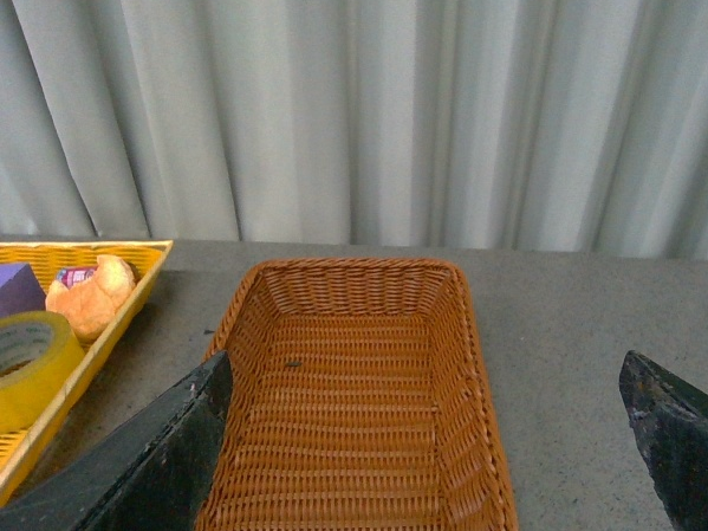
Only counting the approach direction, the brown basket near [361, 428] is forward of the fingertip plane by 0.205 meters.
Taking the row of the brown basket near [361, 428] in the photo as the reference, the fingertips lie above it.
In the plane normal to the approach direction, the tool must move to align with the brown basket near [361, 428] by 0.024 meters left and 0.265 meters down.
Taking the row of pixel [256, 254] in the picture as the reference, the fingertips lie below it.
